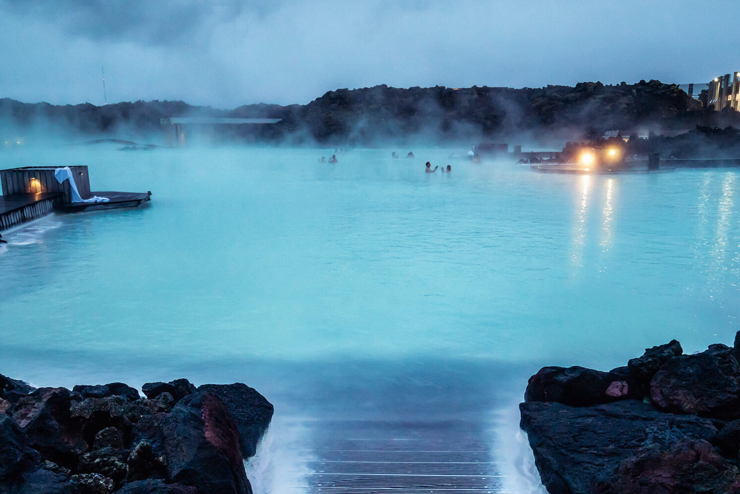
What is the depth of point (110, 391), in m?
3.215
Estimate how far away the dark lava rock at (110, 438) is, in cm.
245.7
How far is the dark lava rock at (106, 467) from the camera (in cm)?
226.6
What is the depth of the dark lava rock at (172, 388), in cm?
316.8
